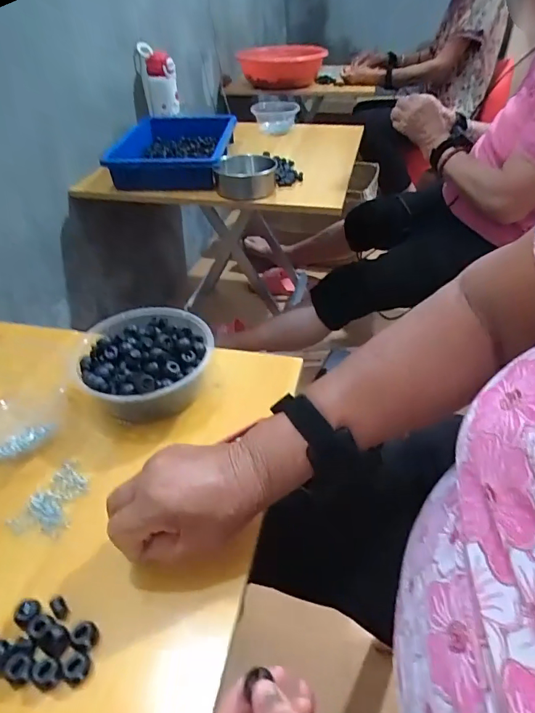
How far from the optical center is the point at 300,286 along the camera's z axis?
1524 mm

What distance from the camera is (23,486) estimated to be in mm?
418

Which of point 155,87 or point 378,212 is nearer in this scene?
point 155,87

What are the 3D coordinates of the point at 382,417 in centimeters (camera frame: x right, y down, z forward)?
(8.2, 4.4, 32.6)

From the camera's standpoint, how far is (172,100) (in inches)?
44.66

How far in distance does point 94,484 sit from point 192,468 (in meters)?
0.138

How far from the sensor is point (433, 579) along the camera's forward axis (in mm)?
275

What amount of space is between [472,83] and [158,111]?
1.227 m

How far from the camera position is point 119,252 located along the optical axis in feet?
4.505

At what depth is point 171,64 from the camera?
1.086 meters

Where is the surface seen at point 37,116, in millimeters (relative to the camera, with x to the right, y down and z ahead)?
(-592, -619, 1171)

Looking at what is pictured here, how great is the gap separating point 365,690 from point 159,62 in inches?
52.04

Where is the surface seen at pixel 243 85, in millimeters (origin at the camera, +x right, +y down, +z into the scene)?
(-86, -984, 1650)

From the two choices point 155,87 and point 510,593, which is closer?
point 510,593

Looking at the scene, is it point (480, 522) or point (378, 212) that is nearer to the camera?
point (480, 522)

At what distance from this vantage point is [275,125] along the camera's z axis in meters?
1.258

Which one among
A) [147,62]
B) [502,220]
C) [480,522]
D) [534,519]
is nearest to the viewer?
[534,519]

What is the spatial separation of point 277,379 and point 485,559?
0.335 m

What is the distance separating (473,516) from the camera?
0.222 m

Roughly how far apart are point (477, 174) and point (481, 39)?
1.101 m

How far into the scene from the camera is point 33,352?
520mm

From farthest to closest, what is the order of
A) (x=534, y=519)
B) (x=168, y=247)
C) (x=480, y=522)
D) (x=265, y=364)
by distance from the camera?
(x=168, y=247) → (x=265, y=364) → (x=480, y=522) → (x=534, y=519)

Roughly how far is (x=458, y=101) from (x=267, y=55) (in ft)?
2.461
